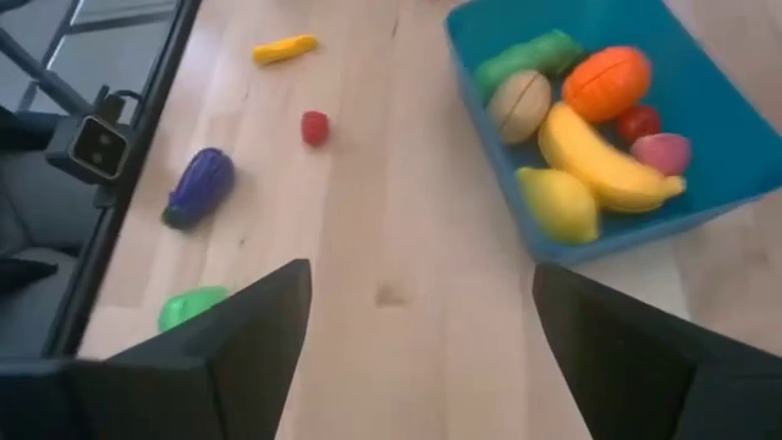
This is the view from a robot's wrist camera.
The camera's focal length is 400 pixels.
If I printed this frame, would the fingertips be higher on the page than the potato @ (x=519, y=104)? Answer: no
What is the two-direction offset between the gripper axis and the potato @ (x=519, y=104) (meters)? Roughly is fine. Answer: 0.08 meters right, then 0.03 meters up
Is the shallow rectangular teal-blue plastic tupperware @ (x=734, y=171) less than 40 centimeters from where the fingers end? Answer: yes
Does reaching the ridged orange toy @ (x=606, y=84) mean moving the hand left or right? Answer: right
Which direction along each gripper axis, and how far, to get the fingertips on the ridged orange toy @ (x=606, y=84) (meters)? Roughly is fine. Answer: 0.13 meters right, then 0.05 meters up, then 0.17 meters forward
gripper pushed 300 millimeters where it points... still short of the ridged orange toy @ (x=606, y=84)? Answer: no
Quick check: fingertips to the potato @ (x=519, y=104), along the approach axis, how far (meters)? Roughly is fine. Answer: about 0.18 meters
